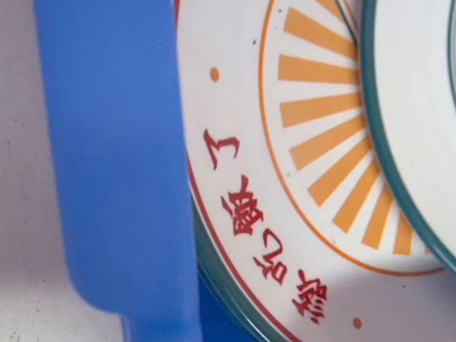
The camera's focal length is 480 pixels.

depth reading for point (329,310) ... 15.5 cm
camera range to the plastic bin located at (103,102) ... 7.1 cm
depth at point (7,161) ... 15.5 cm
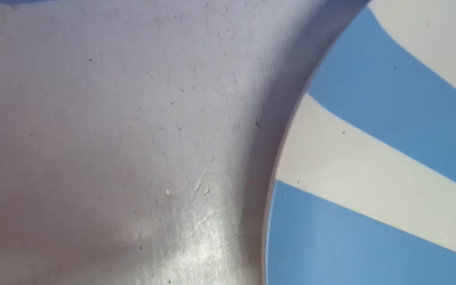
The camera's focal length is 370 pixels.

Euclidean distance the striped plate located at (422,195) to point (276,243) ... 7.7 cm
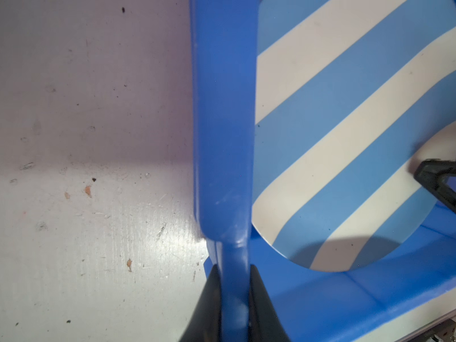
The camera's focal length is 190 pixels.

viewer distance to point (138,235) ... 15.5 cm
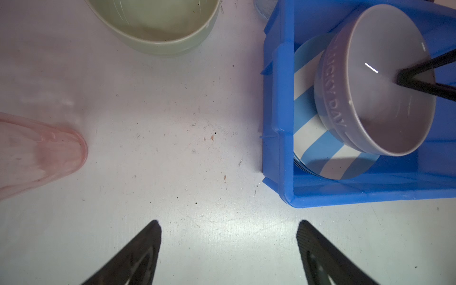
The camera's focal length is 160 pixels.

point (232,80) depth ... 26.0 cm
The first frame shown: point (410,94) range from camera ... 16.6 cm
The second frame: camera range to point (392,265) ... 15.8 cm
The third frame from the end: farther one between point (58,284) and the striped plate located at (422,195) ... the striped plate located at (422,195)
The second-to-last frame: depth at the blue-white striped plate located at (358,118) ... 13.2 cm
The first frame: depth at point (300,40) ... 15.9 cm
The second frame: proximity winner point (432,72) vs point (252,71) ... point (252,71)
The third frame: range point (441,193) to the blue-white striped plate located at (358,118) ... 8.2 cm
